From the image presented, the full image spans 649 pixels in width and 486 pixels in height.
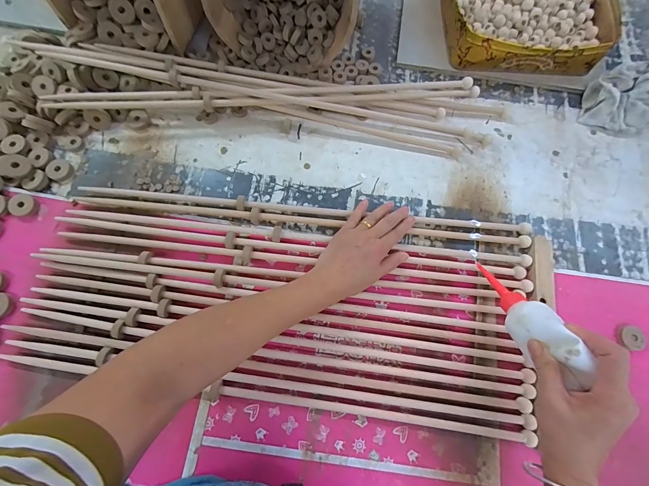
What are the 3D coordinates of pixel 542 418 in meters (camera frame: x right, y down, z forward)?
(0.226, 0.183, 0.305)

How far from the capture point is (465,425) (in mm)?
392

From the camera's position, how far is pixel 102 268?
1.394 ft

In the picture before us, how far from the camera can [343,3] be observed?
1.603 ft

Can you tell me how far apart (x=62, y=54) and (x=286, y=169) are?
39.7cm

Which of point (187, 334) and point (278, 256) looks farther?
point (278, 256)

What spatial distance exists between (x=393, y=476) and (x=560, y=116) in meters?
0.652

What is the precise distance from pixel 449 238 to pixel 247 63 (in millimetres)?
464

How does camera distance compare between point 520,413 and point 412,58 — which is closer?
point 520,413

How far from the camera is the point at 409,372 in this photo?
409 mm

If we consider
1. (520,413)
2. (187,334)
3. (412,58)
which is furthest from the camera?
(412,58)

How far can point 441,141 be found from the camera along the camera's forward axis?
1.684 ft

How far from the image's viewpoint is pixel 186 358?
0.278 m

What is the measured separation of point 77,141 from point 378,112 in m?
0.504

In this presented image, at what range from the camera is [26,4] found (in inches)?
21.22

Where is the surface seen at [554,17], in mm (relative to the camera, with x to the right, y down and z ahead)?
(416, -409, 532)

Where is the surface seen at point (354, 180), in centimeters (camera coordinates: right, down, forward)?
(5.1, -10.5, 49.1)

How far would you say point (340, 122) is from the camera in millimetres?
516

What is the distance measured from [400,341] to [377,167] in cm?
28.2

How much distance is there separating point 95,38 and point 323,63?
0.367 m

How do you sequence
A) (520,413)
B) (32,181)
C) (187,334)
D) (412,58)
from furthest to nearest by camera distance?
(412,58)
(32,181)
(520,413)
(187,334)

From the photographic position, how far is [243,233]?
1.491ft

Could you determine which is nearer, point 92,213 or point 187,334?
point 187,334
